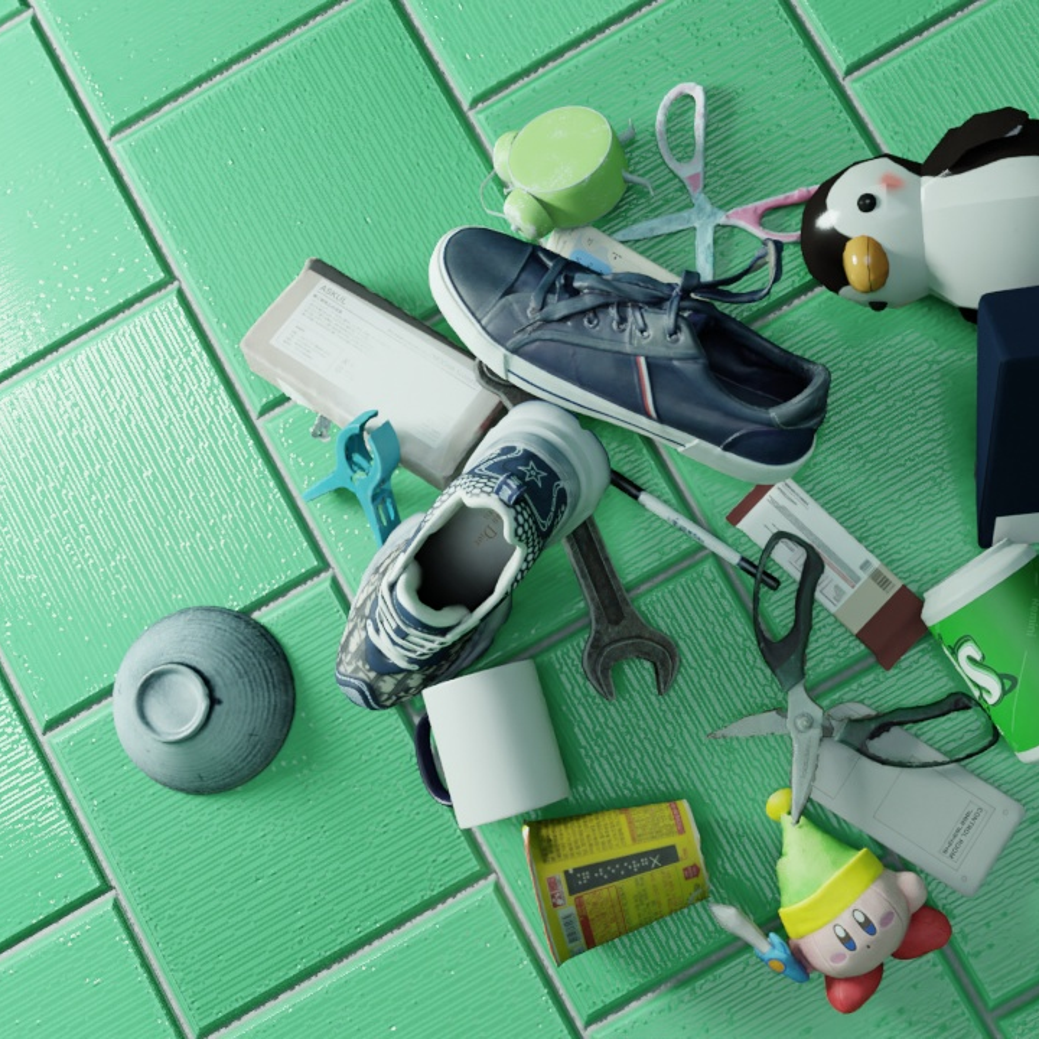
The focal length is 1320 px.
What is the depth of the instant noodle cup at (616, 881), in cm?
89.3
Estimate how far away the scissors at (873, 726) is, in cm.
90.6
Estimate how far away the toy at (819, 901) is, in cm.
89.3
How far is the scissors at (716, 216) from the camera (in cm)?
96.5
